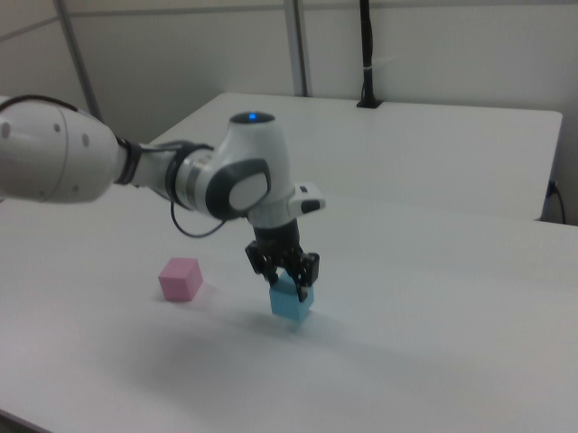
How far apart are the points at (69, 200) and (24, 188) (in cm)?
5.2
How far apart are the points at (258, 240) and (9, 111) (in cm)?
45.0
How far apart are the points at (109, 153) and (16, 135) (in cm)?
10.2
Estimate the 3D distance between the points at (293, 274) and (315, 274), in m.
0.038
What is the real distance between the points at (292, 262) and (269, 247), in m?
0.056
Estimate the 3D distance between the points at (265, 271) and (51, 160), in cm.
48.7
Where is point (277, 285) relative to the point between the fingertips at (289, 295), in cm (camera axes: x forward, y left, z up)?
1.0, 2.2, 1.7
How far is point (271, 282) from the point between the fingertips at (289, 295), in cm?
4.2
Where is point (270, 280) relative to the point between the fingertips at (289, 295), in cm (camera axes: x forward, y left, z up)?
-1.0, 3.4, 2.9
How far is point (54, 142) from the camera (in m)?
0.567
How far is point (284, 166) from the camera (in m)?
0.836
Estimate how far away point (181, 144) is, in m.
0.835
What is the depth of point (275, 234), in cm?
88.4
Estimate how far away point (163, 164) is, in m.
0.813
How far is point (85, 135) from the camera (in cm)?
59.3
